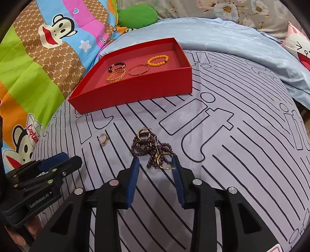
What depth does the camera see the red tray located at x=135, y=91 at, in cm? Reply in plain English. Somewhere near 18.6 cm.
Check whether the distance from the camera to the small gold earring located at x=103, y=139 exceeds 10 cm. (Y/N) Y.
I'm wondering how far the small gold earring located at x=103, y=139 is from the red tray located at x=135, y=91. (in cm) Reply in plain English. The distance is about 9.4 cm.
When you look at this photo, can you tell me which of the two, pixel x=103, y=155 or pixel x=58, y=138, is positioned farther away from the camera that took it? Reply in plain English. That would be pixel x=58, y=138.
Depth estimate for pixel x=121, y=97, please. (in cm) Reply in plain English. Pixel x=121, y=97 sits about 19.8 cm away.
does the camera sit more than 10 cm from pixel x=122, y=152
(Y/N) Y.
